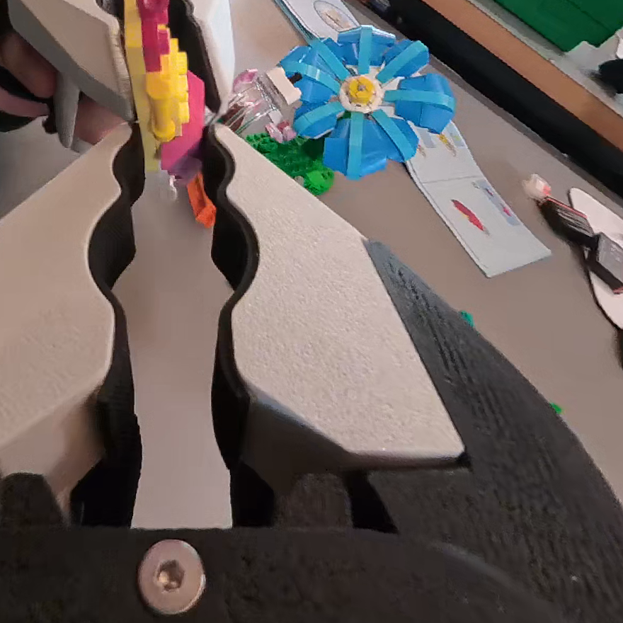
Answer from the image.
Q: Check if the surface at 592,89 is closer to camera than the surface at 175,67.
A: No
Q: camera to the surface at 253,487 longer than camera to the surface at 510,202?
A: No
Q: What depth does the camera see the surface at 6,415 at?
A: 2.6 in
Q: Find the depth of the surface at 619,471.
A: 19.0 in
